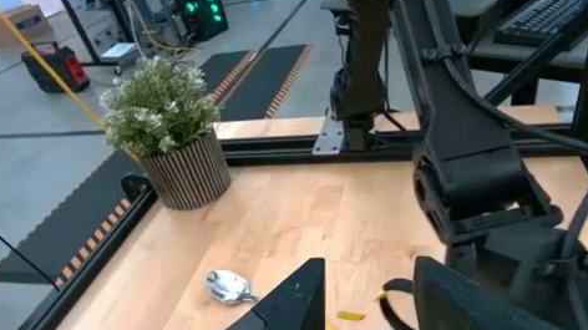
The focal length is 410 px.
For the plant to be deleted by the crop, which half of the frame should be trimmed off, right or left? Left.
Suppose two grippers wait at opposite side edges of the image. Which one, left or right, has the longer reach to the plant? Right.
